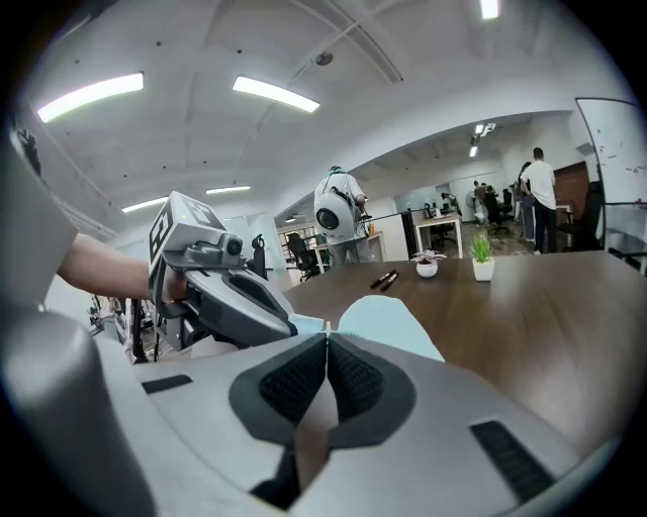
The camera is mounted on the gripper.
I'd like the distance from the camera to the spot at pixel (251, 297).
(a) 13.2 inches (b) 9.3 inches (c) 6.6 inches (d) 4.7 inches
d
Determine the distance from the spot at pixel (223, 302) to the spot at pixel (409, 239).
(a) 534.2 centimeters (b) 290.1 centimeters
b
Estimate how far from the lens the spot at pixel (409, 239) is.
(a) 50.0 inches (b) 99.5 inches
b
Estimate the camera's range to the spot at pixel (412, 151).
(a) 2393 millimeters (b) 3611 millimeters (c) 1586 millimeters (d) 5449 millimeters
b
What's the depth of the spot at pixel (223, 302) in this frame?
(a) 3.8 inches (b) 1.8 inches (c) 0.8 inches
a
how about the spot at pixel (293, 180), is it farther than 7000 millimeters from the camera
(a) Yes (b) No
b
